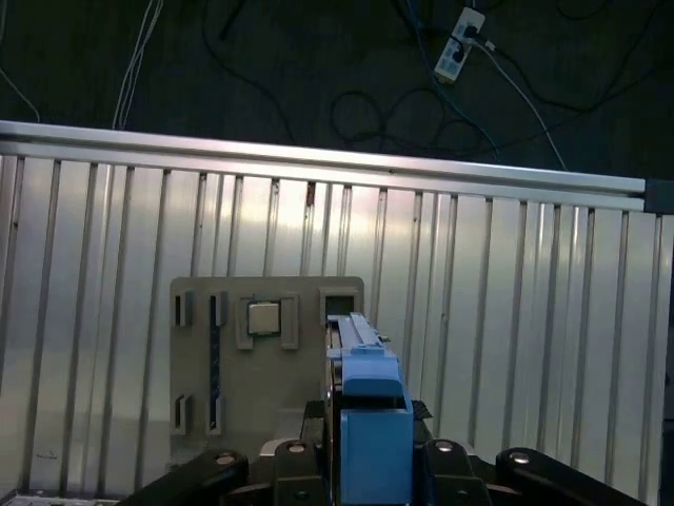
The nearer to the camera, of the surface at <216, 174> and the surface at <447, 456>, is the surface at <447, 456>.
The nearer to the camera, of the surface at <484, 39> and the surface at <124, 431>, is the surface at <124, 431>.
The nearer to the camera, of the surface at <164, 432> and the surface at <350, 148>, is the surface at <164, 432>.
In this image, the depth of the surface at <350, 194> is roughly 47cm.
